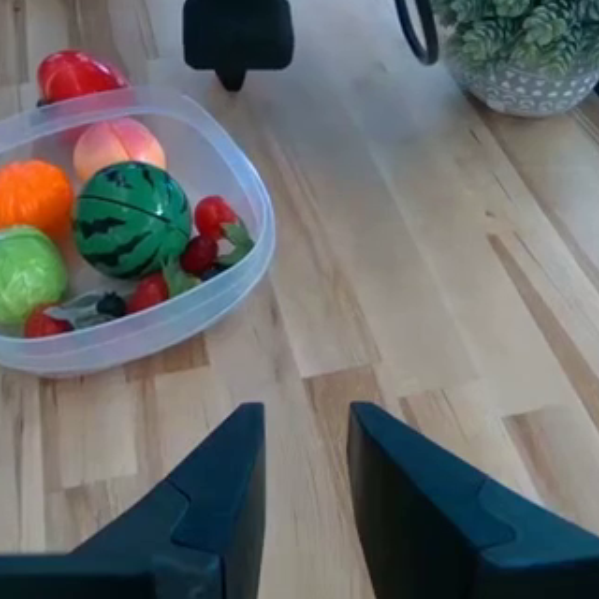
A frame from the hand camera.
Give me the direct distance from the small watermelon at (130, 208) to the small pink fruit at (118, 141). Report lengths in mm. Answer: 64 mm
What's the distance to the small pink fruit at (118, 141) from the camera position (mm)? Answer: 335 mm
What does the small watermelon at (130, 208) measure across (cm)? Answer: 5.6 cm
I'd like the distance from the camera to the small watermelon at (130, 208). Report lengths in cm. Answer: 29.3 cm
